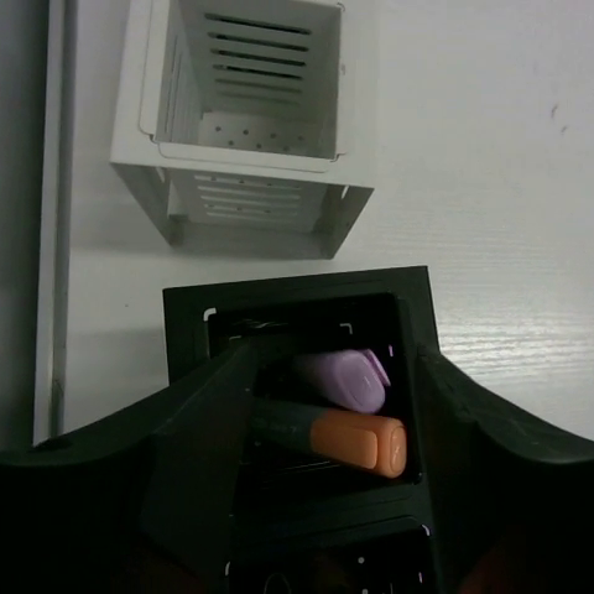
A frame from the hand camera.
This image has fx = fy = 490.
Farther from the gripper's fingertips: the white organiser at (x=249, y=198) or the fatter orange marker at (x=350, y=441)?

white organiser

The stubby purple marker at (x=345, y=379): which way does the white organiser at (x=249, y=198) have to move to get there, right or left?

right

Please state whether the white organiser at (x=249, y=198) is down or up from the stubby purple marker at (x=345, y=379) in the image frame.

up

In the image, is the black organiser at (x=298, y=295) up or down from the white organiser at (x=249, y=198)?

down

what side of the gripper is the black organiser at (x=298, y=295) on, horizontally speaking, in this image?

left

